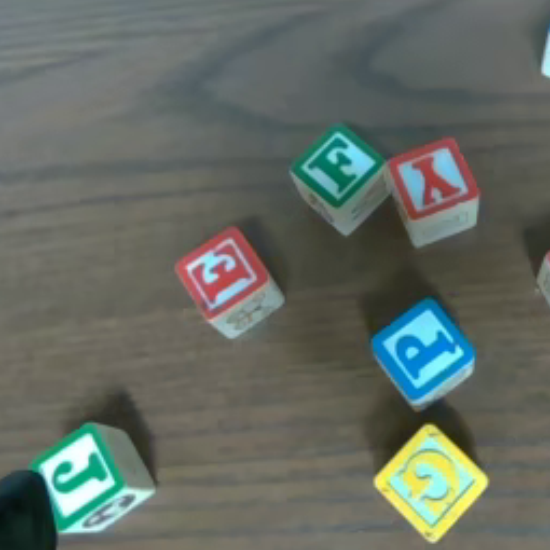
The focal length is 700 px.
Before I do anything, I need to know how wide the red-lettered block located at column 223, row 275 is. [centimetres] 3.0 cm.
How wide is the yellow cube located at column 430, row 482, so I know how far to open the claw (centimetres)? 2.9 cm.
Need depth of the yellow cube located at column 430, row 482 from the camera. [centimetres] 24.7 cm.
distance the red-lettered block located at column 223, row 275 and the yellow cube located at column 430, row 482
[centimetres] 11.3 cm.
